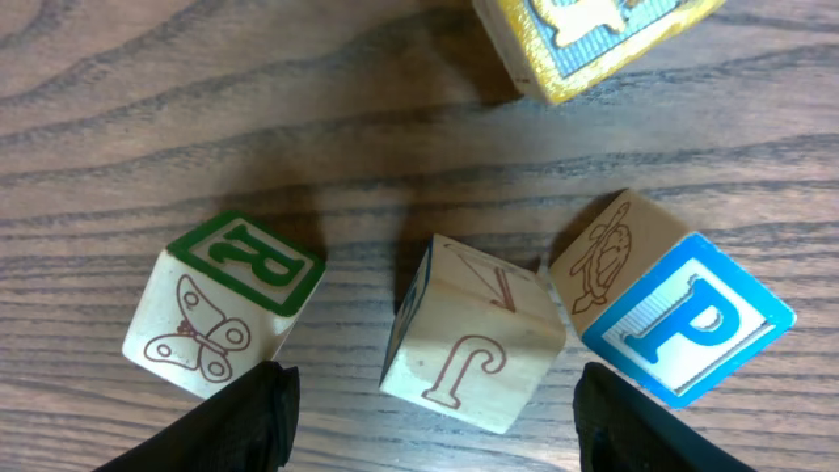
If the butterfly cube at (234, 279) were pushed toward the right edge of the photo, would it get horizontally farther from the tan block at (479, 332)?
no
To swap the tan block at (479, 332) and the butterfly cube at (234, 279), which way should someone at the camera slide the butterfly cube at (234, 279), right or left?
right
